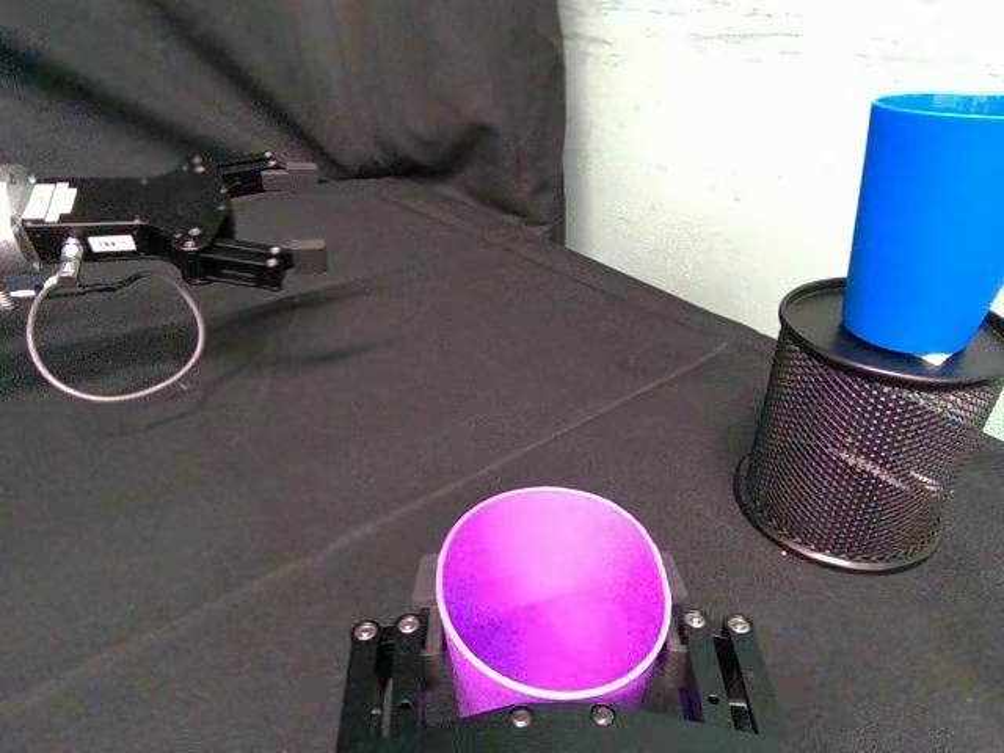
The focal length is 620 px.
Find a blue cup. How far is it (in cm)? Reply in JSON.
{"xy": [926, 220], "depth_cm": 19.8}
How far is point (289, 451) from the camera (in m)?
0.34
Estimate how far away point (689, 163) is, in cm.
78.7
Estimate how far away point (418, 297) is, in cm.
50.8
